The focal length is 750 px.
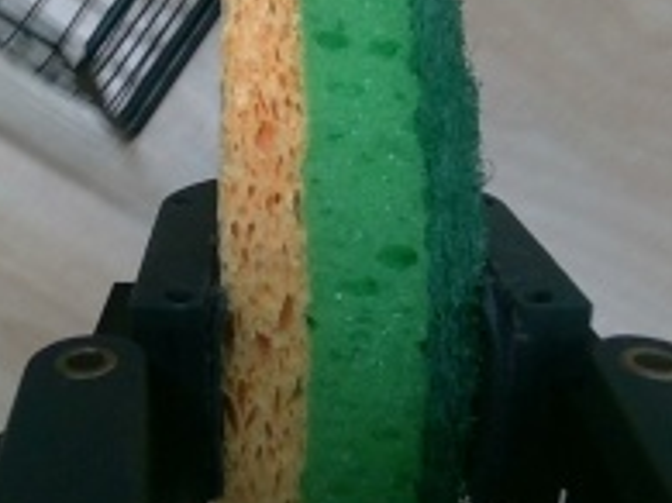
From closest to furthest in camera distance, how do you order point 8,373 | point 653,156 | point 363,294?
point 363,294
point 8,373
point 653,156

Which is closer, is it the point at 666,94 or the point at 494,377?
the point at 494,377

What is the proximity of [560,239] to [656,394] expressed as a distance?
16.3 centimetres

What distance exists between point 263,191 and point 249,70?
0.014 m

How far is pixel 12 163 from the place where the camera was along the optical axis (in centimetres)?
21.1

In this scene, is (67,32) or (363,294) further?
(67,32)

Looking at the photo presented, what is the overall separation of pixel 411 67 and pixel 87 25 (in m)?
0.164

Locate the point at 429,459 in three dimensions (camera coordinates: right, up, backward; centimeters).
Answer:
(0.9, -2.1, -8.0)

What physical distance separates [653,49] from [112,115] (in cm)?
16.7

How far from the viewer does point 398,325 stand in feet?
0.257

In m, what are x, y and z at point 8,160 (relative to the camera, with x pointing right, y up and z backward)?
(-0.097, 0.027, -0.211)

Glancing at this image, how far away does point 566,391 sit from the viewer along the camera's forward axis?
0.262 feet

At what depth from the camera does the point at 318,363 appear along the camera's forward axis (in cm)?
7.8

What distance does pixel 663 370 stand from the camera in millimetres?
78

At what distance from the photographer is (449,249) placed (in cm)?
8.0

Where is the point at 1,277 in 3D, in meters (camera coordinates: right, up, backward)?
(-0.097, -0.008, -0.209)

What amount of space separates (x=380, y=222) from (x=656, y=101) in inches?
7.46

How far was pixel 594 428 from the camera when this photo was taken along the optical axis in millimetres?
73

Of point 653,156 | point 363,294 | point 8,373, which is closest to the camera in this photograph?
point 363,294

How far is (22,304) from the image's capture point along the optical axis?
0.686ft

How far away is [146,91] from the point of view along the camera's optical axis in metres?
0.216
